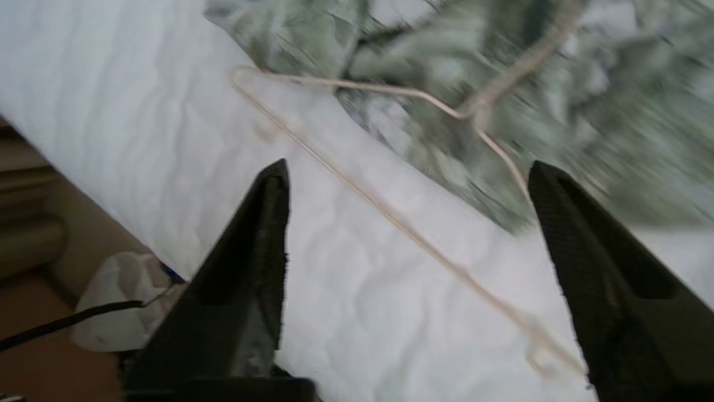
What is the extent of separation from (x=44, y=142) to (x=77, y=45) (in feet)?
0.525

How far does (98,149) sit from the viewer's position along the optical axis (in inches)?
20.84

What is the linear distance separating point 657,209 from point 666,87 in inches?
2.79

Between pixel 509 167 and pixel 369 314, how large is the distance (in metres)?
0.193

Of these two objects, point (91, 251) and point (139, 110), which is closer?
point (139, 110)

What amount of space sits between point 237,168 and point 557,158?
0.301m

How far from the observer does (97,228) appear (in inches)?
68.39

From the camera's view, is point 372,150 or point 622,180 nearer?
point 622,180

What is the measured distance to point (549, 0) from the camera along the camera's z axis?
0.709 feet

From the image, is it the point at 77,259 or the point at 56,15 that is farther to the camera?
the point at 77,259

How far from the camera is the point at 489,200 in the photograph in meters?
0.283

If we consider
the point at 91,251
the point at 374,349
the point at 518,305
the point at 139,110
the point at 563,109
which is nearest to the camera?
the point at 563,109

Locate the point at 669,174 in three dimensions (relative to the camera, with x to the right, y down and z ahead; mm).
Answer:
(181, -15, 232)

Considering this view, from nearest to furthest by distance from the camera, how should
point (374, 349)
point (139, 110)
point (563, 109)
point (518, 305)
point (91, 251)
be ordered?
point (563, 109) < point (518, 305) < point (374, 349) < point (139, 110) < point (91, 251)

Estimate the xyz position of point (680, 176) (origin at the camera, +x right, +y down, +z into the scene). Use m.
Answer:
(0.185, -0.014, 0.229)

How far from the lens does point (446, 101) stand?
0.277m

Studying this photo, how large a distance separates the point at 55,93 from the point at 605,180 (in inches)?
24.68

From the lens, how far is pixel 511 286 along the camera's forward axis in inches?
12.38

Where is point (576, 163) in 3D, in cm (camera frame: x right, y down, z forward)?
(13.1, -2.2, 24.4)

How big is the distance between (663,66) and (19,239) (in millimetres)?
2147

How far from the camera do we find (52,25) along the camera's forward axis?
0.523 metres

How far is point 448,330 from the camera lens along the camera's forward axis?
1.147 ft

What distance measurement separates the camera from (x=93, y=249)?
1.746 metres
